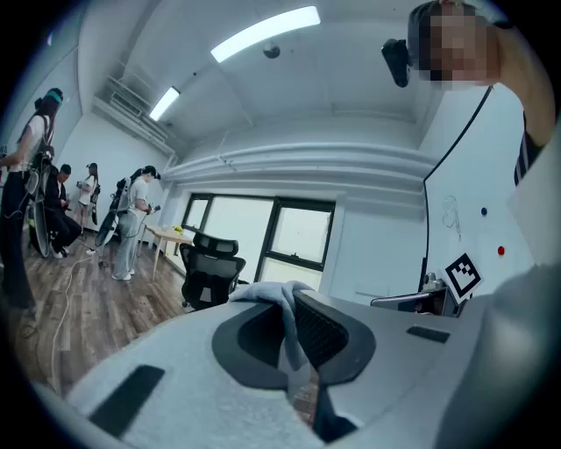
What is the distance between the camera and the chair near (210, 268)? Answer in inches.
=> 36.3 inches.
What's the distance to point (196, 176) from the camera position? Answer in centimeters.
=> 244.7 centimeters.
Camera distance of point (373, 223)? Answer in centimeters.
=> 127.0 centimeters.
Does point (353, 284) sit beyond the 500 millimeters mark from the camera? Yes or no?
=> Yes.
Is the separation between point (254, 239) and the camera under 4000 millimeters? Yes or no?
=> Yes.
